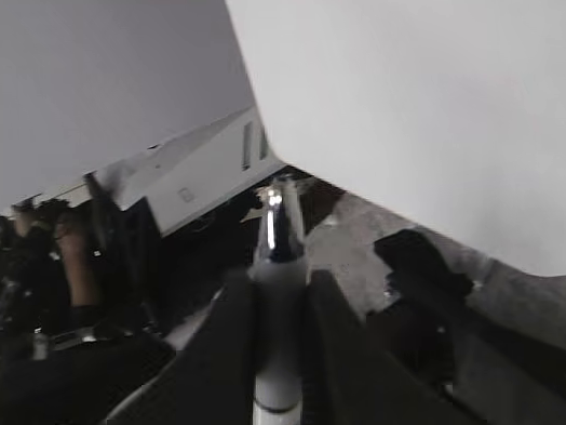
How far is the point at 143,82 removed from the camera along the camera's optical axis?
1.109 meters

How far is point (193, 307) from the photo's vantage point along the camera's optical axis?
5.500 feet

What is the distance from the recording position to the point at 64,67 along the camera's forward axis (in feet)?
3.384

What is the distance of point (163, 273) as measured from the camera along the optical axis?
169.4 centimetres

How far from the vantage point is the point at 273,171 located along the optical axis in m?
1.778

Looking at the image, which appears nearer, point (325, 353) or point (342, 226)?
point (325, 353)

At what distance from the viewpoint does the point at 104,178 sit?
1728 mm

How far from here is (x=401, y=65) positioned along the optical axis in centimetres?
42.5

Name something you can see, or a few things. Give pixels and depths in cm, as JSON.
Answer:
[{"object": "pen", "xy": [278, 292], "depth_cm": 10.9}]

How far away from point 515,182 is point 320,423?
0.341 m

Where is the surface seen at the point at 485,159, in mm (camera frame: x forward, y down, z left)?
(399, -40, -152)

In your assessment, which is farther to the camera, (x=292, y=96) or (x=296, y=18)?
(x=292, y=96)

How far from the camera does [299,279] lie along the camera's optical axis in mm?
109

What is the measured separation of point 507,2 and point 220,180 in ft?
4.713

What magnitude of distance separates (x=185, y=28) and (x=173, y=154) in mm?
562

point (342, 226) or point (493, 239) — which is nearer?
point (493, 239)

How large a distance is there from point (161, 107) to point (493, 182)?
2.855 ft

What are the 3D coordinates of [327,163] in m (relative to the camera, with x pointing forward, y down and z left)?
(0.610, -0.056, -0.052)
